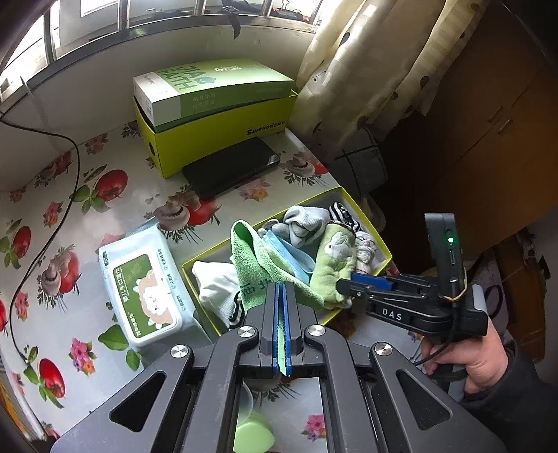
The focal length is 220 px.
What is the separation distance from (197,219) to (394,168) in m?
0.91

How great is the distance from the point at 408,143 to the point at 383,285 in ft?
2.67

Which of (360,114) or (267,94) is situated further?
(360,114)

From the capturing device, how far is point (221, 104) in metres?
0.26

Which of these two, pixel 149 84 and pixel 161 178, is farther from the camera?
pixel 161 178

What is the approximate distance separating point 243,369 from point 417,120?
3.235ft

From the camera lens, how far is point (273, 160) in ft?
1.22

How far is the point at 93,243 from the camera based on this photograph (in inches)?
9.30

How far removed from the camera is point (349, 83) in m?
0.35

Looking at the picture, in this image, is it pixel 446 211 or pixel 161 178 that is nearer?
pixel 161 178

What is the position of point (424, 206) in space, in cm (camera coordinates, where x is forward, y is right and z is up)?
(82.4, 68.1, 12.6)

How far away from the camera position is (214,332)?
0.712 ft

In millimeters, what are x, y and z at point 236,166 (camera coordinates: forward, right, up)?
(346, -69, 114)

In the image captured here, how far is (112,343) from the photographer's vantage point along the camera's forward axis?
19.3 cm

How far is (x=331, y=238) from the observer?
0.913ft

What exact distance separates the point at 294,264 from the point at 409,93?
755 mm

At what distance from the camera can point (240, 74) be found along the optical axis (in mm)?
270
